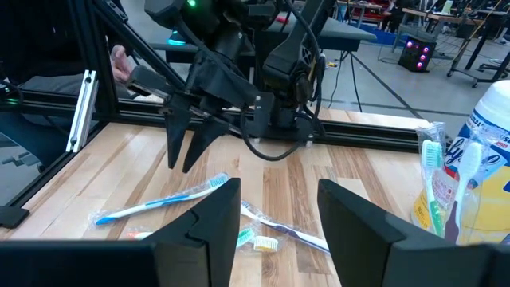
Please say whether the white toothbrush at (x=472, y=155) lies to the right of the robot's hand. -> yes
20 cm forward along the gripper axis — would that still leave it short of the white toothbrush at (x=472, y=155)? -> no
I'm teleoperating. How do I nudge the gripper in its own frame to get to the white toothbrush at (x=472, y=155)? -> right 17.5 cm, down 3.0 cm, forward 10.6 cm
